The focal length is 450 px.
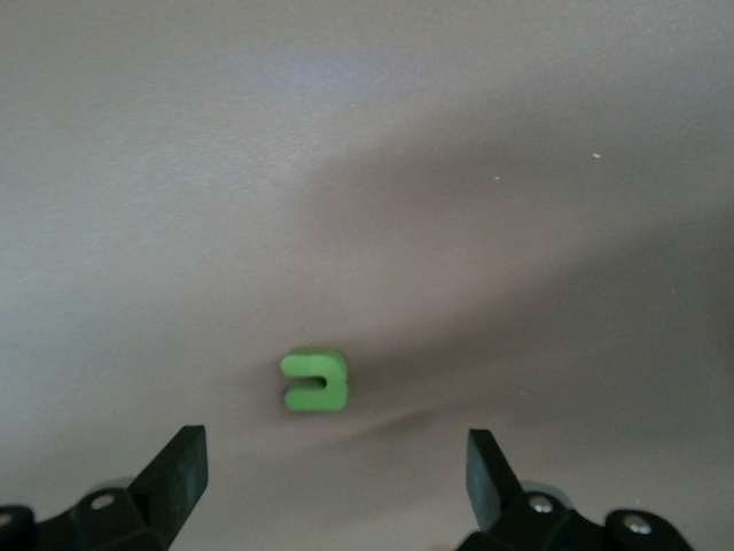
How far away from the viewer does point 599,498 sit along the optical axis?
18.3 centimetres

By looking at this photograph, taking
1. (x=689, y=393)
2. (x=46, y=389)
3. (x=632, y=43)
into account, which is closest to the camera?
(x=632, y=43)

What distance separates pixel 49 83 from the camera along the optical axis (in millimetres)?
157

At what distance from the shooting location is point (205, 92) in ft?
0.505

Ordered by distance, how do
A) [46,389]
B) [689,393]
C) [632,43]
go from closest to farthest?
1. [632,43]
2. [689,393]
3. [46,389]

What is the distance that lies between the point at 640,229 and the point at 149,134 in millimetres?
178

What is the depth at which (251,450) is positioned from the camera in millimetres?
190

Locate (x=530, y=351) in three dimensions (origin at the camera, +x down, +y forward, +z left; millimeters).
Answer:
(28, 169, -61)

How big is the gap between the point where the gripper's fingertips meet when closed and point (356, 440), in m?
0.023

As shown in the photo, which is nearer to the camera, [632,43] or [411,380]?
[632,43]

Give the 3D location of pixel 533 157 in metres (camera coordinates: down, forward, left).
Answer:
(-0.041, 0.151, -0.056)

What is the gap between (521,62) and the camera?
14.4 centimetres

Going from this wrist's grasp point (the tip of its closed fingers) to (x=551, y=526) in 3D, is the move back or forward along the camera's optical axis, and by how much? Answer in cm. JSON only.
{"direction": "back", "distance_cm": 6.7}

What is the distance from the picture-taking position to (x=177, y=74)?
0.502 feet

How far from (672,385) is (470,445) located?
0.090m

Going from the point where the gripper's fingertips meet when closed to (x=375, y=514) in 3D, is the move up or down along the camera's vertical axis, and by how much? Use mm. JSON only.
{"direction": "down", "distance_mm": 44}

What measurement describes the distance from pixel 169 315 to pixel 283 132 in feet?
0.280

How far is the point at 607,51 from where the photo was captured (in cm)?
14.1

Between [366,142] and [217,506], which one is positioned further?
[217,506]

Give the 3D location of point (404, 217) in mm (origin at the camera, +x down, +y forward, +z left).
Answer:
(-21, 160, -12)

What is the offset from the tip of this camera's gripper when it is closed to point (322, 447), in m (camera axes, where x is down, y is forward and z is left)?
(0.012, 0.023, 0.009)

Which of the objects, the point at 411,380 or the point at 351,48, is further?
the point at 411,380

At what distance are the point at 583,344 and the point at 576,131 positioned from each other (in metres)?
0.078

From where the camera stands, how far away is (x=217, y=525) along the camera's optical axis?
20.1 cm

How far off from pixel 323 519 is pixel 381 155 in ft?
0.517

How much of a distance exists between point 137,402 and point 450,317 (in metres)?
0.137

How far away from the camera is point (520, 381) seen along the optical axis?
0.566 feet
